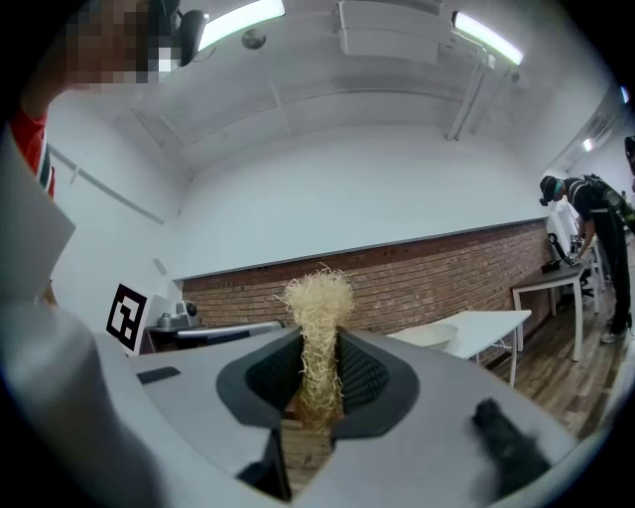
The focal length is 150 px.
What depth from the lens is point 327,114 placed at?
1.50 metres

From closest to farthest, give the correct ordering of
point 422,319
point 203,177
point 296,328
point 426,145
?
point 296,328, point 422,319, point 426,145, point 203,177

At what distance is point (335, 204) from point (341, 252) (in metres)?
0.43

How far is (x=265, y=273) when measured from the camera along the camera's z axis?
134.6 cm

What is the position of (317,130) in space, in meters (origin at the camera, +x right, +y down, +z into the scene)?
(-0.021, -1.645, 1.667)

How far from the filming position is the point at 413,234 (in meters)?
1.10

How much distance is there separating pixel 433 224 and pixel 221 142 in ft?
8.91

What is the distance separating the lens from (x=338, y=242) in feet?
3.86

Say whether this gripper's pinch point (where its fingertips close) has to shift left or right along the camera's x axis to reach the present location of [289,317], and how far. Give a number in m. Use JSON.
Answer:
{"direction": "left", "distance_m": 0.250}

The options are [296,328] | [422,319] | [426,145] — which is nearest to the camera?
[296,328]

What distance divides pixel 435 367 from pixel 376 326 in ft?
4.03

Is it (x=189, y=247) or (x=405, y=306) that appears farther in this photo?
(x=189, y=247)

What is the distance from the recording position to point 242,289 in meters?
1.34

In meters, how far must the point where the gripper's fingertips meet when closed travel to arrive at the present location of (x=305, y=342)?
0.02

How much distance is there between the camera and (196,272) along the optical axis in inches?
51.90

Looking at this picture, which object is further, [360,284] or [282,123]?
[282,123]

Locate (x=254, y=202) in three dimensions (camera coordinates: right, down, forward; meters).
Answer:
(-0.671, -0.523, 1.428)

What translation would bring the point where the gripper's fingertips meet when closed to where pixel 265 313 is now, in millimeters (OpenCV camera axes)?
(-475, 477, 1131)

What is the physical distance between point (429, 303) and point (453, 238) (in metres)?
0.69

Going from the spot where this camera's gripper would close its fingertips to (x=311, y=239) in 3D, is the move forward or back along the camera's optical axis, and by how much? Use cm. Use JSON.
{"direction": "forward", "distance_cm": 111.2}

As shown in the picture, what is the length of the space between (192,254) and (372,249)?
1.89 m

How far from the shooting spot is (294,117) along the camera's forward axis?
149.5 centimetres

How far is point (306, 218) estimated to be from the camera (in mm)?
1279

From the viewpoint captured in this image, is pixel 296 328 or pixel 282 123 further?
pixel 282 123

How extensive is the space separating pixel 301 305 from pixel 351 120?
2364 mm

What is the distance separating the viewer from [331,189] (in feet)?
4.37

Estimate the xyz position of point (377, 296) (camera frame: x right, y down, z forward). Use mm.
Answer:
(469, 345, 1143)
